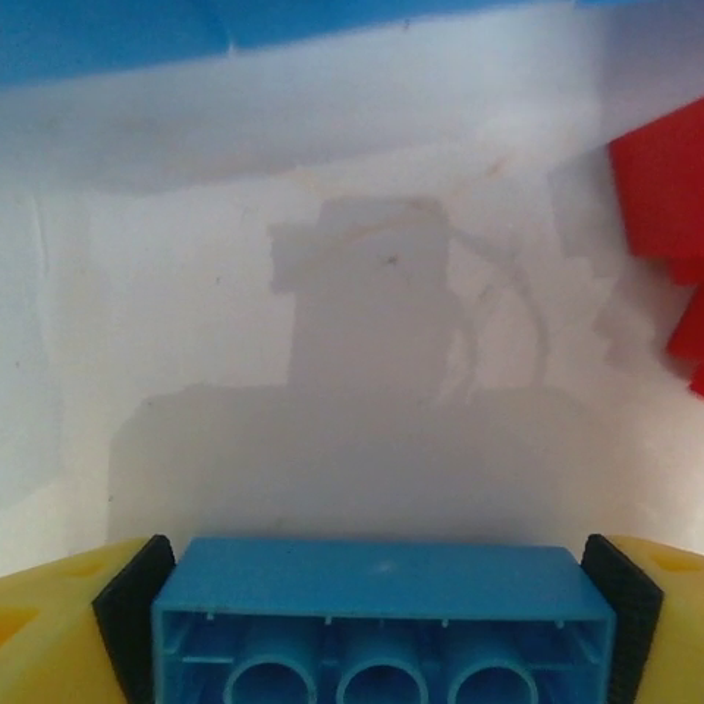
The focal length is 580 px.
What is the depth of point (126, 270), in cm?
9.4
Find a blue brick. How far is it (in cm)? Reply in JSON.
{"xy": [305, 622], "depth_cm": 8.1}
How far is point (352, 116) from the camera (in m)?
0.092
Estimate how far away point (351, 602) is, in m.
0.077
